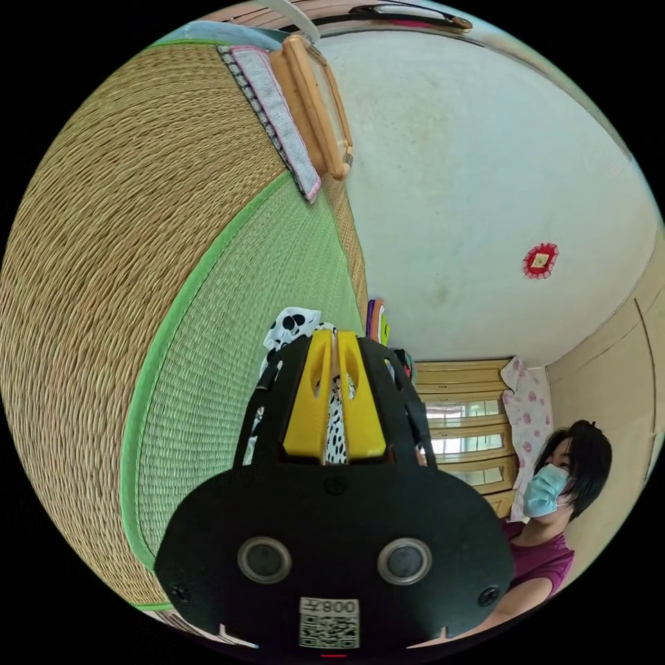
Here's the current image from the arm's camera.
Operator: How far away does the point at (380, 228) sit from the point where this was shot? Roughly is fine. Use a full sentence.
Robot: Seen from the camera, the point at (380, 228) lies at a depth of 110 cm.
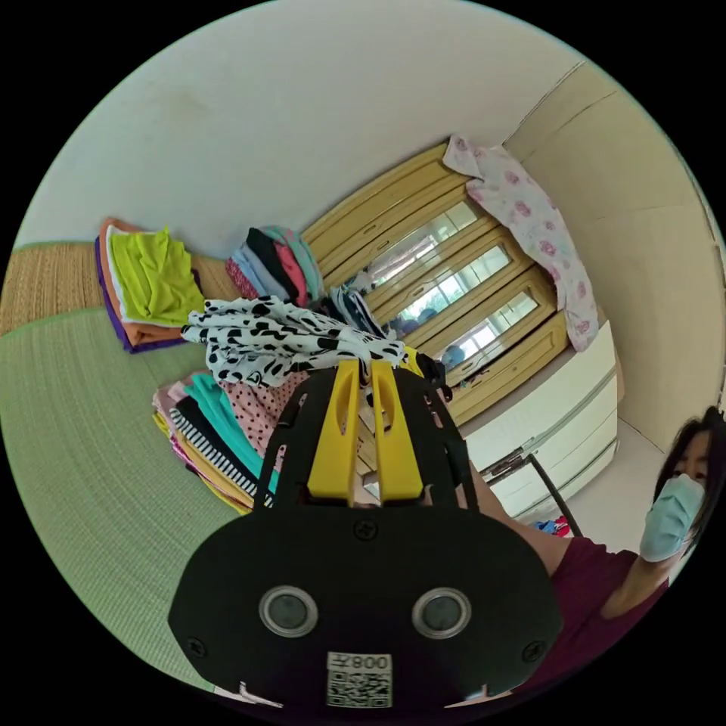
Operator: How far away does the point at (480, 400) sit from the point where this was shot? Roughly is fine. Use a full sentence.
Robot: Seen from the camera, the point at (480, 400) lies at a depth of 192 cm.
